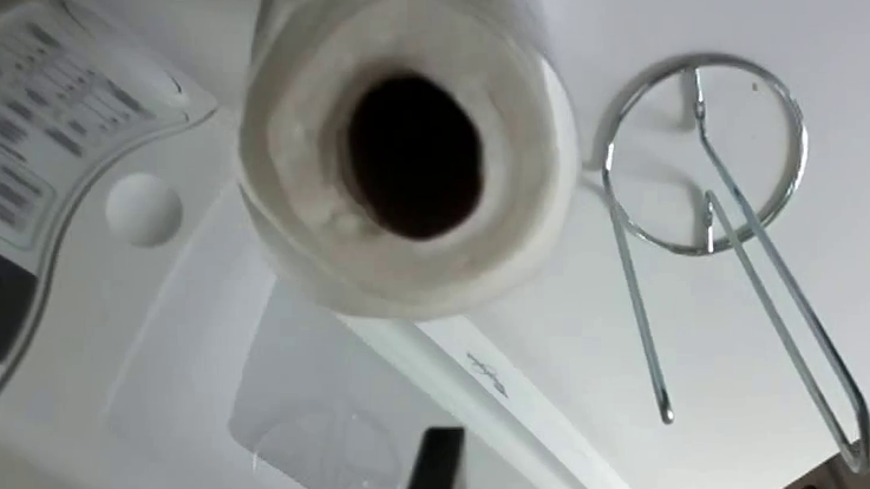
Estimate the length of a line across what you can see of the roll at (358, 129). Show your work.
Real size ≈ 9.0 cm
Edges: (240, 129), (575, 129)
Apparent size = 575 - 240 = 335 px
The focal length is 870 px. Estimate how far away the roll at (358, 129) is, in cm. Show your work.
Depth = focal length × real size / apparent size = 870 × 9.0 / 335 = 23.4 cm
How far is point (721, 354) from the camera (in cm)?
61.8
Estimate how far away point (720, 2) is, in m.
0.485
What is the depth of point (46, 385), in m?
0.269
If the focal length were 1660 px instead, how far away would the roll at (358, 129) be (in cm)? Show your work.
Depth = focal length × real size / apparent size = 1660 × 9.0 / 335 = 44.6 cm
